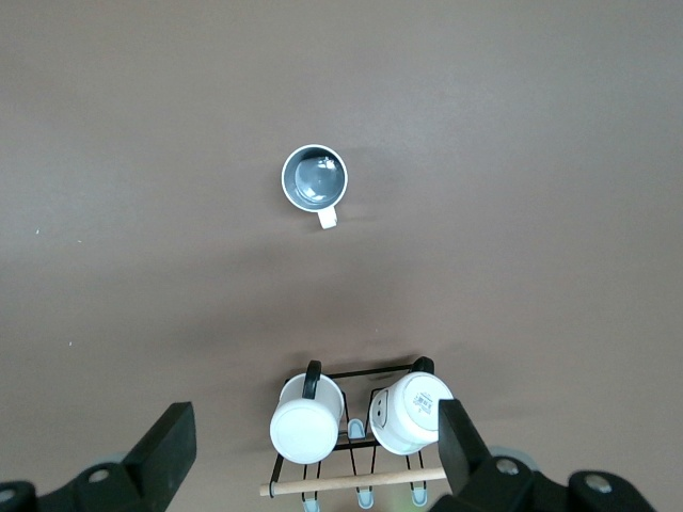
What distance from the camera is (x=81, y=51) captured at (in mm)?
581

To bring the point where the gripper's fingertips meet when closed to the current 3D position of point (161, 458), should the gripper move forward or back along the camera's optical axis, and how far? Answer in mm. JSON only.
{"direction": "back", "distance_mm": 42}

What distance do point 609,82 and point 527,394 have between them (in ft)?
1.580

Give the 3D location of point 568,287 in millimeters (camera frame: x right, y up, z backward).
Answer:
(344, -46, -630)

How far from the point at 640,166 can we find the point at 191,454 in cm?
68.8

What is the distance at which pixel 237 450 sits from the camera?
2.305ft

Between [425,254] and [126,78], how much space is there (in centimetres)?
50.5

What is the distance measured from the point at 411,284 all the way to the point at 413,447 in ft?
0.760

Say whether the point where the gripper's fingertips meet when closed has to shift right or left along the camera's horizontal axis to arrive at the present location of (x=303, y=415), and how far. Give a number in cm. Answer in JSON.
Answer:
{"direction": "left", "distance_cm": 3.9}

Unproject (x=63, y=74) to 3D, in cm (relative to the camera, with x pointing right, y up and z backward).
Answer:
(-40.4, 26.4, -58.8)

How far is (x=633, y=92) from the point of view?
572mm

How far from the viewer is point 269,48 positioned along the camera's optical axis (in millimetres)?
574

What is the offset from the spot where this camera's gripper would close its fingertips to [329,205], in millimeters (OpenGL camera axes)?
(-10, 132, -406)

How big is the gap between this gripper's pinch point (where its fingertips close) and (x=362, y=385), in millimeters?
531

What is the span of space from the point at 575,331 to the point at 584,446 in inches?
8.15

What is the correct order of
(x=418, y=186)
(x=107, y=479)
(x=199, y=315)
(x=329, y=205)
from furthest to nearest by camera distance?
(x=199, y=315), (x=418, y=186), (x=329, y=205), (x=107, y=479)

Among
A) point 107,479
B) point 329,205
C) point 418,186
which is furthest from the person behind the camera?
point 418,186

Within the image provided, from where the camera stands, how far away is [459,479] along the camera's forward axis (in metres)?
0.122

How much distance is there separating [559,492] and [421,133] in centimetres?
54.7

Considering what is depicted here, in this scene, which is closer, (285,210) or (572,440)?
(285,210)

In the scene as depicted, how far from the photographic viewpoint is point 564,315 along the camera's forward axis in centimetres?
63.9

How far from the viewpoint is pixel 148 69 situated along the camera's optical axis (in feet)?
1.915

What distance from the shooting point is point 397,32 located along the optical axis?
56.5 cm

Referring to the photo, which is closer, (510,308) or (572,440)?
(510,308)

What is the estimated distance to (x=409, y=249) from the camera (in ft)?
2.053

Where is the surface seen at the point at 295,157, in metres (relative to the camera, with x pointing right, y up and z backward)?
(-0.064, 0.131, -0.540)

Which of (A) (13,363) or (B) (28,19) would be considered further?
(A) (13,363)
